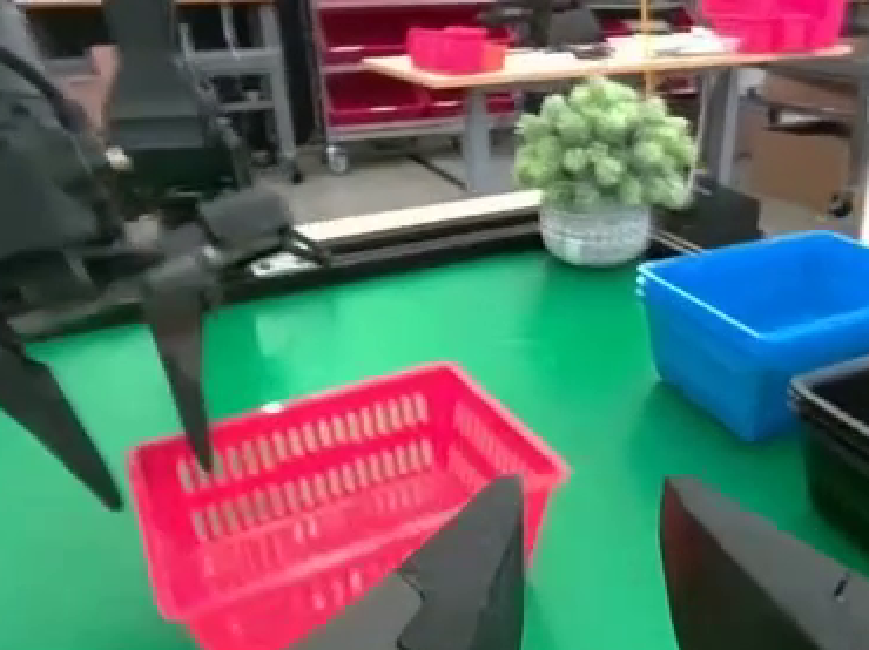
To slide the red basket near (283, 531) toward the centre of the photo, which side of it should I push, left or right?
Left
If a curtain were drawn across the photo starting from the left edge, would the red basket near (283, 531) be hidden before the centre is?
Yes
